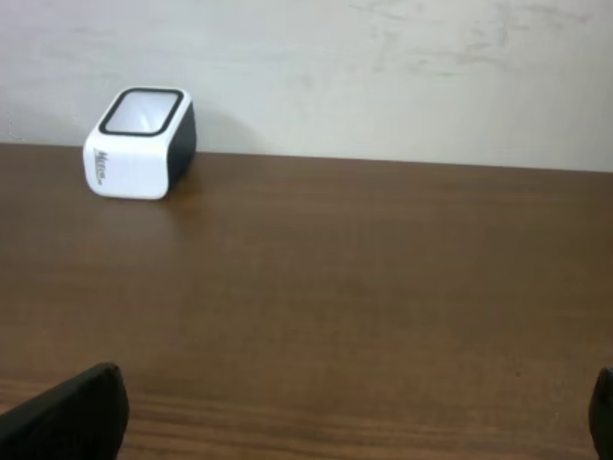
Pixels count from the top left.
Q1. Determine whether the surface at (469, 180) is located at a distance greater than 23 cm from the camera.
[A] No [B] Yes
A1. B

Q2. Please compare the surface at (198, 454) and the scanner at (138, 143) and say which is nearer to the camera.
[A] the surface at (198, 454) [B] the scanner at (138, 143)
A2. A

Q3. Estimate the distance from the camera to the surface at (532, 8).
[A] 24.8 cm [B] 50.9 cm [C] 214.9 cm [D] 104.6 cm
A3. B

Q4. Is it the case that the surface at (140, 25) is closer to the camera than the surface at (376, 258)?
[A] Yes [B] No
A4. B

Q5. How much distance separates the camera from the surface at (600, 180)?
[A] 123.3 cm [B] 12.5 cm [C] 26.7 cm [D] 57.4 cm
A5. D

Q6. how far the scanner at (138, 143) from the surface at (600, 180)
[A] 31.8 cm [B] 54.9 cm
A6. B

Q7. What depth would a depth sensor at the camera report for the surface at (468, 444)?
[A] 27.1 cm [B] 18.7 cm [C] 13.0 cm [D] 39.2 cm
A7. A

